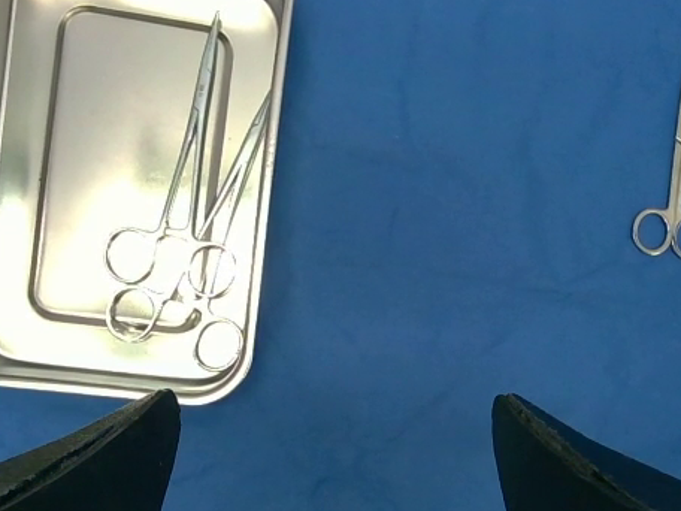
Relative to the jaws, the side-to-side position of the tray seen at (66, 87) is 16 centimeters left.
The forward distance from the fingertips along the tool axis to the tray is 22 centimeters.
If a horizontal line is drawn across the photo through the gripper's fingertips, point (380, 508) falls below it.
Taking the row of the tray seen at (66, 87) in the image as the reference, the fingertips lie below it.
